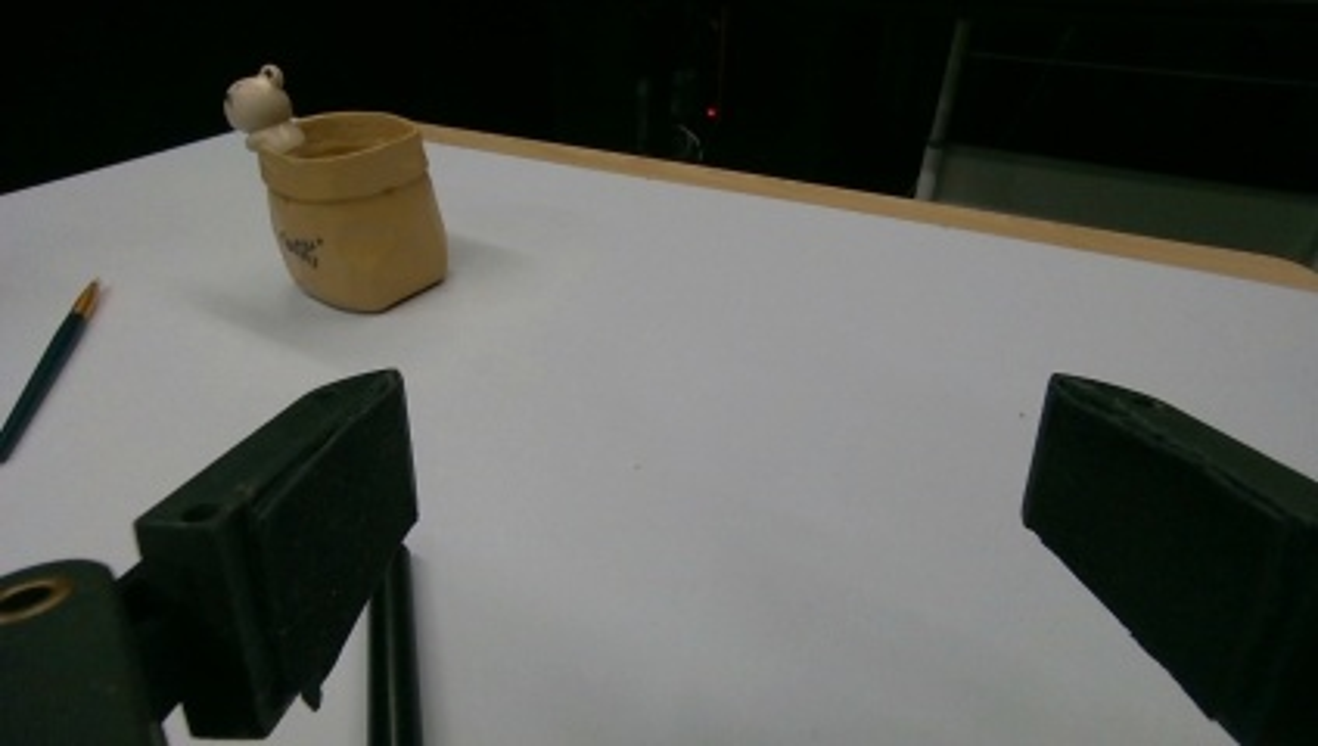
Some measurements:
The tan cup measures 0.077 metres across.
